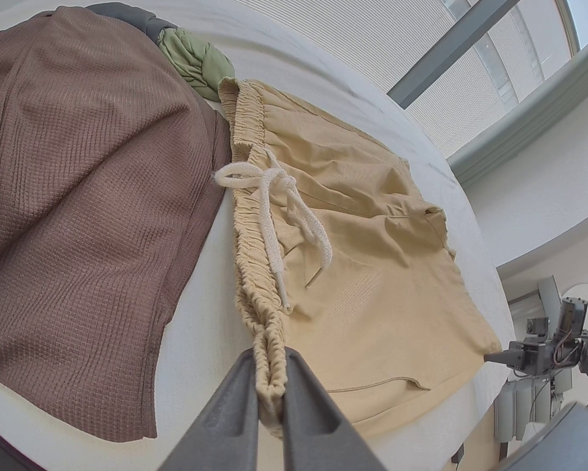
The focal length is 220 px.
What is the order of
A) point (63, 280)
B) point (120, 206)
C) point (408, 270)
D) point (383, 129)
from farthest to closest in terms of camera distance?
point (383, 129)
point (408, 270)
point (120, 206)
point (63, 280)

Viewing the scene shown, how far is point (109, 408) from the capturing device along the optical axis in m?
0.06

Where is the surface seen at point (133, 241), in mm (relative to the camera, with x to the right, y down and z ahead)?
(-96, 4, 111)

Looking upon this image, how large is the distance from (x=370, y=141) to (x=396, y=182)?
6.75 inches

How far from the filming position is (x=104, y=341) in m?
0.07

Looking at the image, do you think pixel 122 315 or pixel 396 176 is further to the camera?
pixel 396 176

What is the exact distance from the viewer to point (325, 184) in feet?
0.70

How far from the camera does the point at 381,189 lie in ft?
0.85

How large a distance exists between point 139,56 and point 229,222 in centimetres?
18.9

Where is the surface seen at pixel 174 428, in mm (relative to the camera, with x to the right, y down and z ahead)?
(-65, 113, 90)

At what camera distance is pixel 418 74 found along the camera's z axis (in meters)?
1.09

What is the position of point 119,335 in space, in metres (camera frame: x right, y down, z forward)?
(-0.083, 0.049, 0.081)

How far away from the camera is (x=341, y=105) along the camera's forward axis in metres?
0.48

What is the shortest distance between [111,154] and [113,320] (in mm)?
101

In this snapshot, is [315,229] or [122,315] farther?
[315,229]

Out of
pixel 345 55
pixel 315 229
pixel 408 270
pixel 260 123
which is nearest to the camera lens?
pixel 315 229

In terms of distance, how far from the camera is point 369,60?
1.07m

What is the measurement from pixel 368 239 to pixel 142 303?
0.21 meters

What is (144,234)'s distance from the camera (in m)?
0.12

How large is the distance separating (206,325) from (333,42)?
1.42 m

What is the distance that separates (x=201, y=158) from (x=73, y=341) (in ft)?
0.51

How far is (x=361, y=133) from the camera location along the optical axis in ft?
1.29

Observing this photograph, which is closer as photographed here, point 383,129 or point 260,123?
point 260,123
